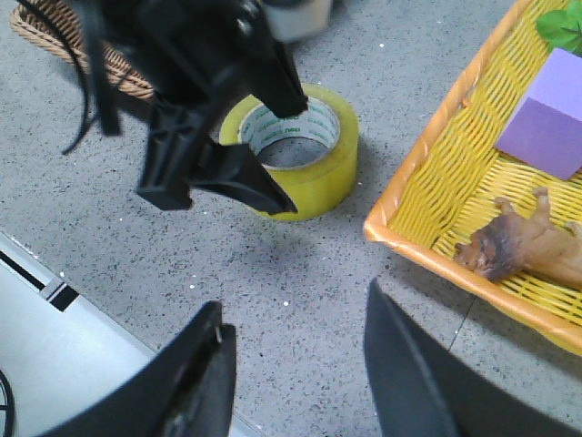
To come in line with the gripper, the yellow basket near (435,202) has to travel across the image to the left.
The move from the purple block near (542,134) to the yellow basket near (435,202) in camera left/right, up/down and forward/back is 8.1 cm to the left, 5.0 cm down and 1.1 cm back.
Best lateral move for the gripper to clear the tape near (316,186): left.
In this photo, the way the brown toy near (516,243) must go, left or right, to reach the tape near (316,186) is left.
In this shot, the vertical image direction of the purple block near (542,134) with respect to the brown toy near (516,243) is up.
